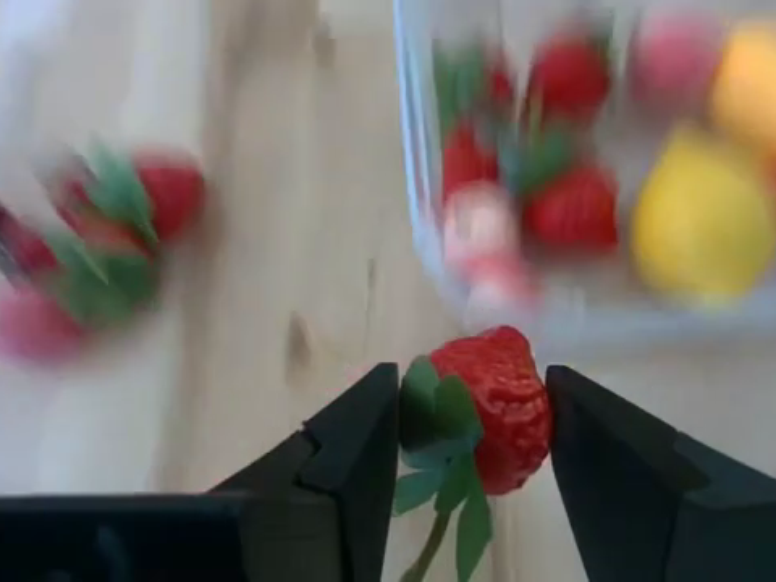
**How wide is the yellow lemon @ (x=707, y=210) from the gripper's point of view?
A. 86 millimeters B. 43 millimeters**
B. 43 millimeters

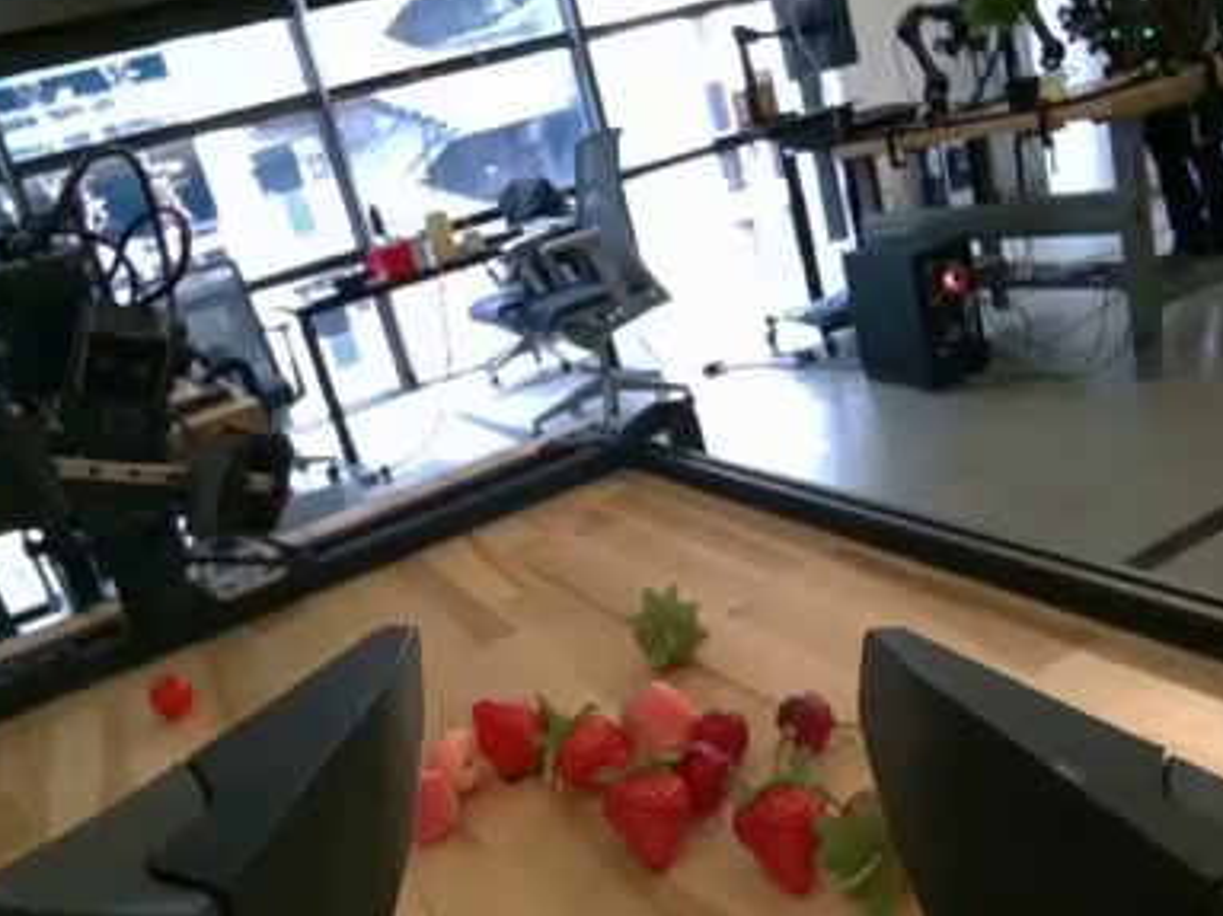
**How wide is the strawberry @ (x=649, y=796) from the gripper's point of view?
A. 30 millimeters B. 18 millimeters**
A. 30 millimeters

